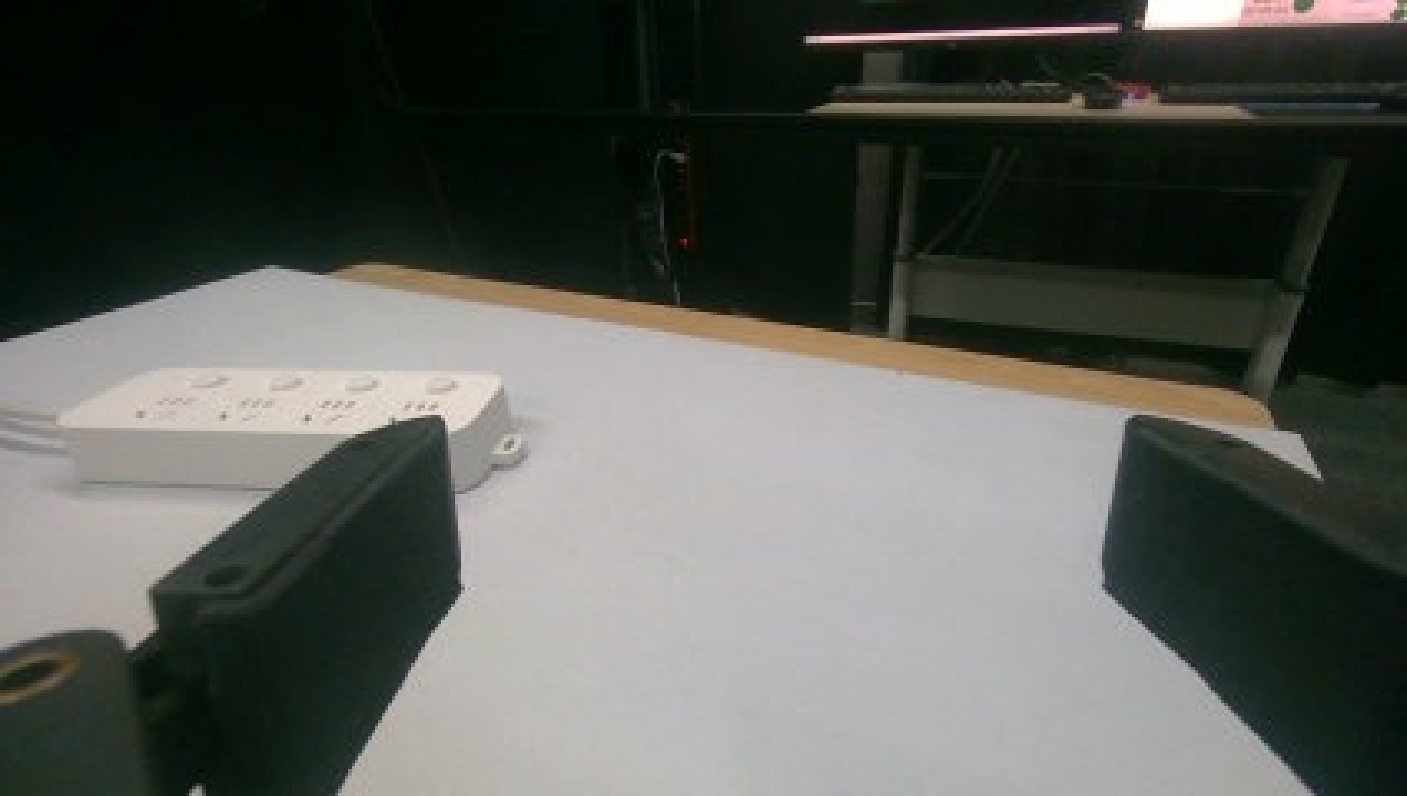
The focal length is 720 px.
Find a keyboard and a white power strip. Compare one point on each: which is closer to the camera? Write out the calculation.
Keyboard: at (980, 91), depth: about 142.8 cm
White power strip: at (280, 412), depth: about 34.0 cm
Comparison: 34.0 < 142.8
Closer: white power strip
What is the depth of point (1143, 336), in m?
1.65
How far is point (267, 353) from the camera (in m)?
0.49
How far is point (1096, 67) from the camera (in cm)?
152.9
